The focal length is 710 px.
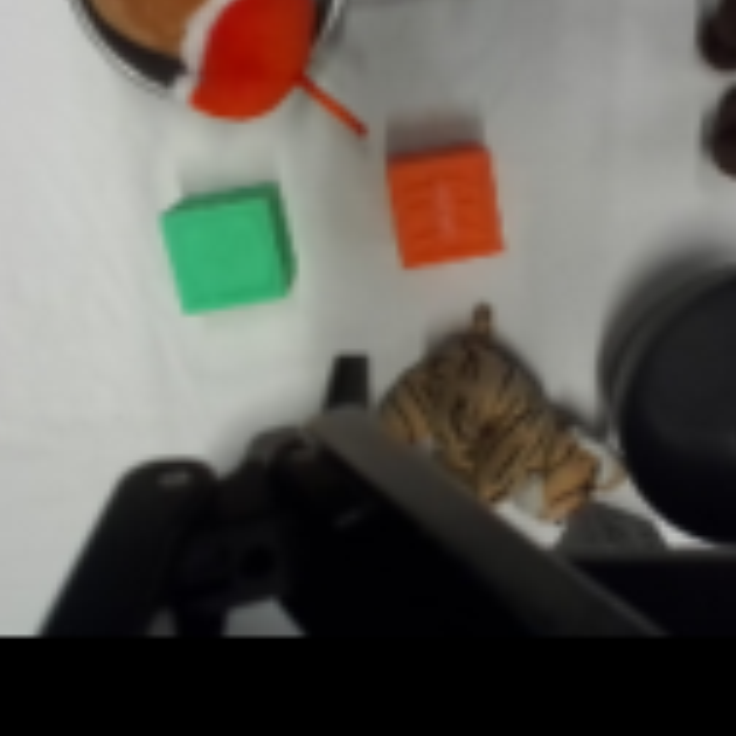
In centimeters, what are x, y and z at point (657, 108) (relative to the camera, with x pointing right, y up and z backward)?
(16.8, 15.1, -38.4)

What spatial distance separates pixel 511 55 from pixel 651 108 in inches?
3.47

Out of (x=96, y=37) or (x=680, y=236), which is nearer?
(x=96, y=37)

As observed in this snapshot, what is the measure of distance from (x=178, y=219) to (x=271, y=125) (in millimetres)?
80

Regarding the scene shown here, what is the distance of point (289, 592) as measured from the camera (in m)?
0.114

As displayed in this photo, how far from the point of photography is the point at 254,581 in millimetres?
111

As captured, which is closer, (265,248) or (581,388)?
(265,248)

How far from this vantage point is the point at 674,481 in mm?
432

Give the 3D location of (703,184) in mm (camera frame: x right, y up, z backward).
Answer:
(201, 110, -400)

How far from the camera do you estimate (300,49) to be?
0.316 meters

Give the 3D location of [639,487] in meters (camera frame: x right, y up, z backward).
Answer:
(0.157, -0.068, -0.409)

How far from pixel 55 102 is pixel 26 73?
2.1 cm

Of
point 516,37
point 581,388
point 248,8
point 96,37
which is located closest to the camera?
point 248,8

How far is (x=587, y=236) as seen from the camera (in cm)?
41.3

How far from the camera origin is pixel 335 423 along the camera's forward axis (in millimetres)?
110

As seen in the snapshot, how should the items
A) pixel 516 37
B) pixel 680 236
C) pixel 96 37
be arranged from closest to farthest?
1. pixel 96 37
2. pixel 516 37
3. pixel 680 236

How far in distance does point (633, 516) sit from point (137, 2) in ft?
1.283

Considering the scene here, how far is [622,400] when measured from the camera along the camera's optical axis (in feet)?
1.331

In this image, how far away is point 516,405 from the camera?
0.399 meters

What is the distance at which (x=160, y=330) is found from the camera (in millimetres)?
439

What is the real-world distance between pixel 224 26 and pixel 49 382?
0.839 feet

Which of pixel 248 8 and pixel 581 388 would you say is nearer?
pixel 248 8

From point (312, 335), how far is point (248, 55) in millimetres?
179
